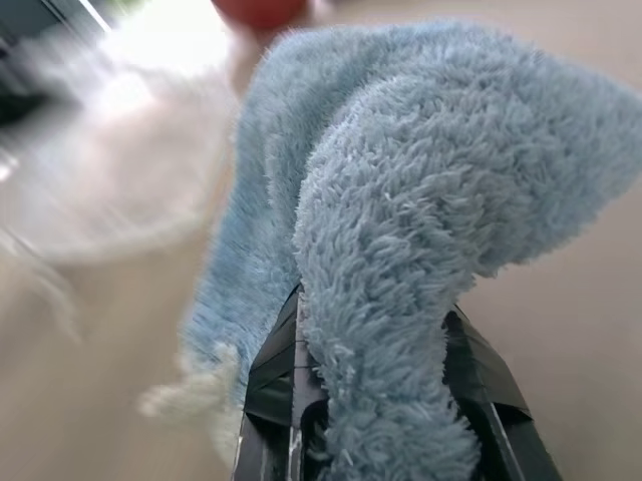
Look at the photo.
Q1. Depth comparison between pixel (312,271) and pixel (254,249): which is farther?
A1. Between pixel (254,249) and pixel (312,271), the one that lies farther from the camera is pixel (254,249).

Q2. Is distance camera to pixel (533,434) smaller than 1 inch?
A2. no

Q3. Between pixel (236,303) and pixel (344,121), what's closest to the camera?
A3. Of pixel (236,303) and pixel (344,121), nearest the camera position is pixel (344,121).

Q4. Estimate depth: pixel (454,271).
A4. Pixel (454,271) lies at roughly 2.1 inches from the camera.

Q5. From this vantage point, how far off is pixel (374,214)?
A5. Pixel (374,214) sits 2.2 inches from the camera.

